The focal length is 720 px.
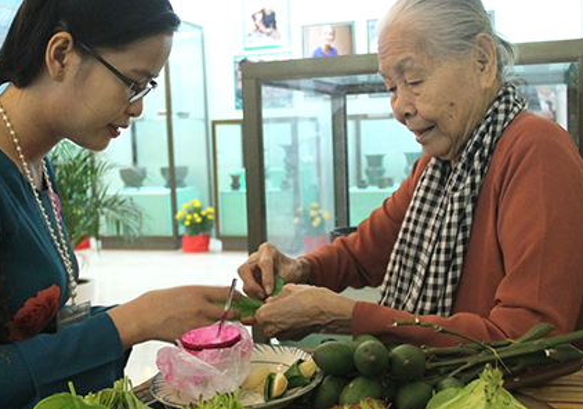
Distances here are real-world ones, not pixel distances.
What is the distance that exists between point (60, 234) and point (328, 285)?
2.90 feet

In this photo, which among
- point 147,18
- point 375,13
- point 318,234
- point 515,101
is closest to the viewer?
point 147,18

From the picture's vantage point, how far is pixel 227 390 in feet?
3.90

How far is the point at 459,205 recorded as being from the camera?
172 cm

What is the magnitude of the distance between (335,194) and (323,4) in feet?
19.4

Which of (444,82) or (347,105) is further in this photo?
(347,105)

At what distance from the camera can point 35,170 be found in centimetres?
163

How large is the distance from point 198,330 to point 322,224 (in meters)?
1.90

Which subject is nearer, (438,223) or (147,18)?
(147,18)

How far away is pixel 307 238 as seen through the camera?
3041mm

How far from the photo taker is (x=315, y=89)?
2.91 metres

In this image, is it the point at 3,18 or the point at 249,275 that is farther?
the point at 3,18

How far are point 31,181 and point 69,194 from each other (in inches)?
131

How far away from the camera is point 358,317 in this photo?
4.99ft

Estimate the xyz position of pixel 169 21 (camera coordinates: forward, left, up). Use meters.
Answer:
(1.55, 0.26, 0.40)

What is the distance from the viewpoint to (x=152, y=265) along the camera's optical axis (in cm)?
793

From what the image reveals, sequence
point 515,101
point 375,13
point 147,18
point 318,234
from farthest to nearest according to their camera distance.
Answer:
point 375,13 → point 318,234 → point 515,101 → point 147,18

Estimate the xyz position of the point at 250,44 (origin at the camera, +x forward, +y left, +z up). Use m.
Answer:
(9.04, 0.52, 2.01)

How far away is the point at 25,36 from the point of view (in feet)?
4.89

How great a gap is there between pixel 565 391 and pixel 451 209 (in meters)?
0.55

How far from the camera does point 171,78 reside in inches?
346

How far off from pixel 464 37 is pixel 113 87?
833mm

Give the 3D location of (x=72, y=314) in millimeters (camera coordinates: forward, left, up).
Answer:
(1550, 481, -241)
